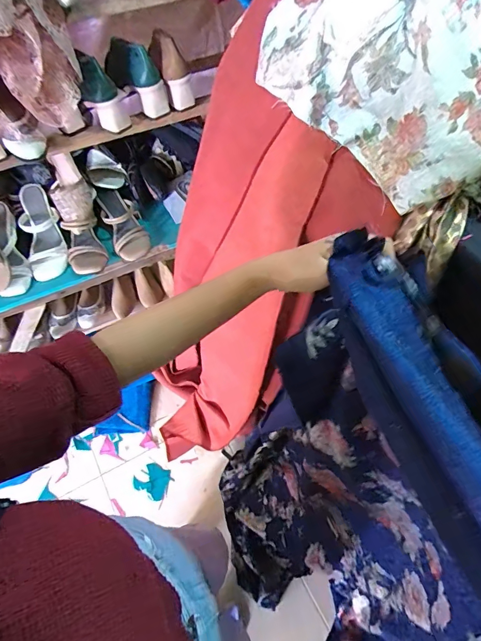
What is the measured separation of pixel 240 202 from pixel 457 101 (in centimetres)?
37.3

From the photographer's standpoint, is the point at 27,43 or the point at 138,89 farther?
the point at 138,89

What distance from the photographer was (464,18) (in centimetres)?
51.2

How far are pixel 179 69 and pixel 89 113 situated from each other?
20.4 centimetres

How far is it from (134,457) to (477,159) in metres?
1.178

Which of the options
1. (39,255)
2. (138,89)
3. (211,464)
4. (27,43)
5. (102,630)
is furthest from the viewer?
(211,464)

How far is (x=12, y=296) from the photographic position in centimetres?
88.4

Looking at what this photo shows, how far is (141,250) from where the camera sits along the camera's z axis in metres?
0.945

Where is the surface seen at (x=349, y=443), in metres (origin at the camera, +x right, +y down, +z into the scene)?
(0.143, 0.161, 0.524)

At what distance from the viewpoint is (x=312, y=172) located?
2.196ft

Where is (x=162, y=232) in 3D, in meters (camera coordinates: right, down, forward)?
(-0.188, -0.211, 0.964)

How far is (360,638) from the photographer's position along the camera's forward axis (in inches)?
38.90

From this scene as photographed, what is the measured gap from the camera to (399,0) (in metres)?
0.511

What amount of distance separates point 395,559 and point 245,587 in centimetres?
56.5

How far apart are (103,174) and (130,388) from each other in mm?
709

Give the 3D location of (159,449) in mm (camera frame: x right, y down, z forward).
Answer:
(-259, 414, 1281)

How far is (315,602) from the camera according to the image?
1.041 m

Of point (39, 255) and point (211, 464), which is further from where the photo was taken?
point (211, 464)

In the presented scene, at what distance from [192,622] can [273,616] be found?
2.797 feet

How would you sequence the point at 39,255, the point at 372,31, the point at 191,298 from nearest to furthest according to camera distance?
the point at 191,298 → the point at 372,31 → the point at 39,255

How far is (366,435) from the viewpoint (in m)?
0.510

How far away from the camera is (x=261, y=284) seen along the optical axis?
383 millimetres

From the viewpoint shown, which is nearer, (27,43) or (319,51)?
(319,51)
